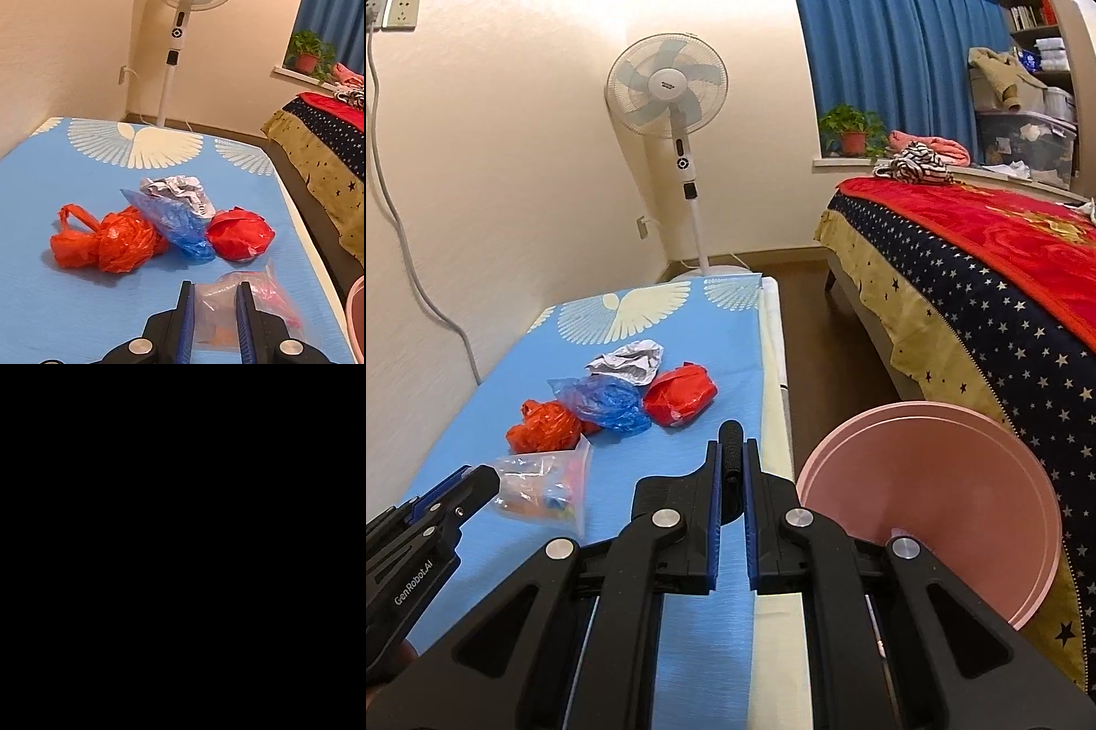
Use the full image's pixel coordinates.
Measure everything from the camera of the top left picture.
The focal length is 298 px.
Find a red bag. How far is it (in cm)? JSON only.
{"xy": [241, 234], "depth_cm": 33.2}
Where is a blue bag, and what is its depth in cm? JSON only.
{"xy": [176, 221], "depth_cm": 27.5}
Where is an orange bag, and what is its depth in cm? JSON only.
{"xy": [105, 241], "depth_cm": 23.6}
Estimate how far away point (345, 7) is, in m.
1.77
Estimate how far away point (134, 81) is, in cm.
143.3
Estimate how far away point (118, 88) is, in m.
1.20
